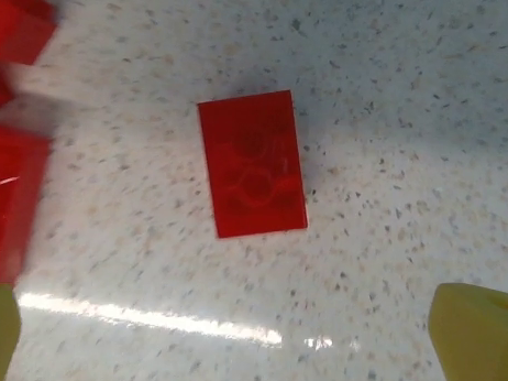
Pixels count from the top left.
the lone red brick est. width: 3.2cm
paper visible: no
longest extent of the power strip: not in this picture
